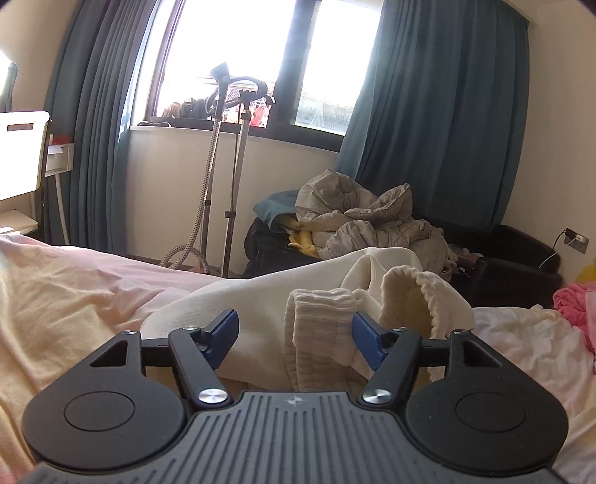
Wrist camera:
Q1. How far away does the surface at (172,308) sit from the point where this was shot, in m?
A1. approximately 0.182 metres

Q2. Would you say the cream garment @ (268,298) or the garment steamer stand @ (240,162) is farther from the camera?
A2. the garment steamer stand

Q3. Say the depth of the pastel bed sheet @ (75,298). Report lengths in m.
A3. approximately 0.222 metres

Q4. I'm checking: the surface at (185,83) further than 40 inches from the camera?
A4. yep

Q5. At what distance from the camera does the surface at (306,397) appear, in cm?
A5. approximately 6.2 centimetres

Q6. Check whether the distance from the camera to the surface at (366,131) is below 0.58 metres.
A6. nope

